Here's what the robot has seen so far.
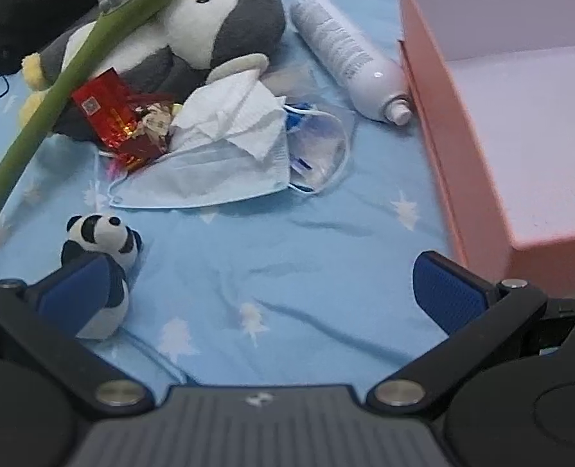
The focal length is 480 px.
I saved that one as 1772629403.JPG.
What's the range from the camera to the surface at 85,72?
Roughly 0.441 metres.
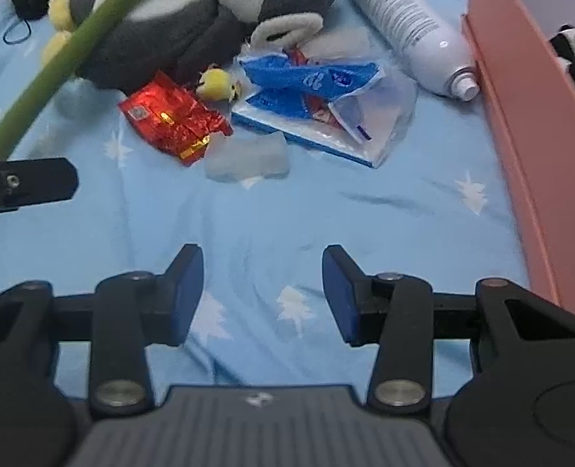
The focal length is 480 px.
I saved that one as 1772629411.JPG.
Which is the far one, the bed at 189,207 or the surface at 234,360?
The bed at 189,207.
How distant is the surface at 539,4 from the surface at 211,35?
Roughly 0.333 metres.
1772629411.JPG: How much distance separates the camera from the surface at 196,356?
Roughly 0.271 metres.
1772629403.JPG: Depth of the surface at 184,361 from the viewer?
Roughly 0.317 metres.
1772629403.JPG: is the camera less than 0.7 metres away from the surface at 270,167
Yes.
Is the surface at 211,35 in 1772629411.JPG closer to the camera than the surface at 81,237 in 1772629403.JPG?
No.
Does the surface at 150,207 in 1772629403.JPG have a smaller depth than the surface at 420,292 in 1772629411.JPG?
No.
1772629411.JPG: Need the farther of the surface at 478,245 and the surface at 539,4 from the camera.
The surface at 539,4.
